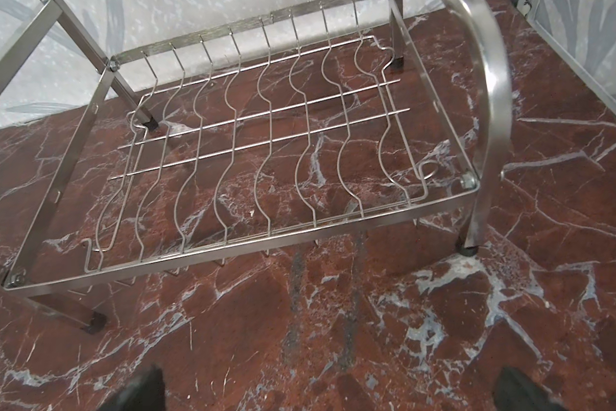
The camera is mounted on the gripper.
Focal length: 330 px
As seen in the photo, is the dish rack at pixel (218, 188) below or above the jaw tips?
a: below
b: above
b
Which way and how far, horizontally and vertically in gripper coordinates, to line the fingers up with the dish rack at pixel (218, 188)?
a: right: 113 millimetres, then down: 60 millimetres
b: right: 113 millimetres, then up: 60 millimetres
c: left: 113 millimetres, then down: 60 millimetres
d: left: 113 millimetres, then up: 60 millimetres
c
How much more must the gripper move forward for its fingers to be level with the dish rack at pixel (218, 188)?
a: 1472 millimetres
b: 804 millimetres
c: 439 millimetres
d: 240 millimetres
d
